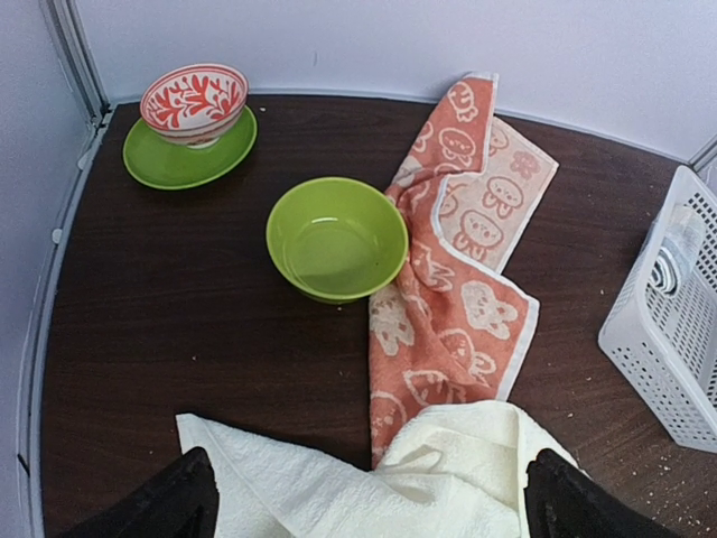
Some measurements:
- The white basket @ column 658, row 339 vs. the white towel @ column 449, row 479: which is farther from the gripper fingertips?
= white basket
- Tell me if the fingertips are on the left or right side of the green bowl @ column 337, row 235 as seen in the image.
= right
- In the camera image, which side of the gripper is the orange towel @ column 452, row 325 on: left or right?
= right
- with the green bowl @ column 337, row 235 as reference, is the white basket @ column 658, row 339 up or down in the image
= down
- In this photo, which way must the orange towel @ column 452, row 325 travel vertically to reach the green bowl @ column 337, row 235: up or down?
= up
